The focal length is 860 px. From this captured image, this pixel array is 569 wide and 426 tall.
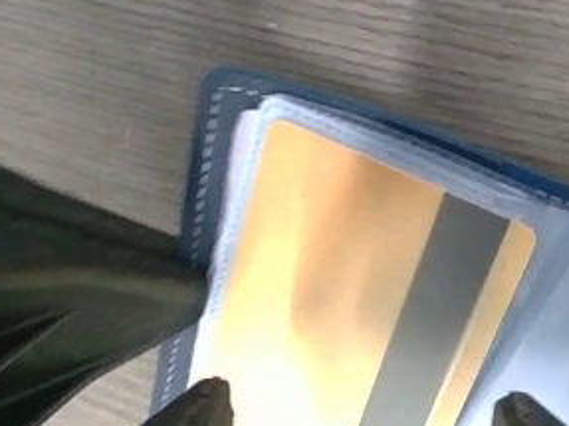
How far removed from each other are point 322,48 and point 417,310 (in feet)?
0.18

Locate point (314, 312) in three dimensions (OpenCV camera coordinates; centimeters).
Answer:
(0.6, 2.0, 17.4)

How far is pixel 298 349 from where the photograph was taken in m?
0.18

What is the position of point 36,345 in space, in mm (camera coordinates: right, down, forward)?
(-44, 24, 158)

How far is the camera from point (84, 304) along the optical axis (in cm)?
15.9

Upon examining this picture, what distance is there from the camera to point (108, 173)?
0.21 m

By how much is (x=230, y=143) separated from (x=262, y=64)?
0.02 metres

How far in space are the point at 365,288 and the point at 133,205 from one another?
6.5 cm

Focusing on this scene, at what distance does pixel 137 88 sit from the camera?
0.646ft

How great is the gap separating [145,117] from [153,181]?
1.4cm

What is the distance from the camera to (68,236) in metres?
0.15

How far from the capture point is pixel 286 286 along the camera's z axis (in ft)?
0.58

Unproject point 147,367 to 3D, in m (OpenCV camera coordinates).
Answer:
(-0.034, 0.039, 0.218)

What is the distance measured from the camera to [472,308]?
15.8 cm

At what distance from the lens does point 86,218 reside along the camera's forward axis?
0.532 feet

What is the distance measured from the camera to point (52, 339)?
16.1cm
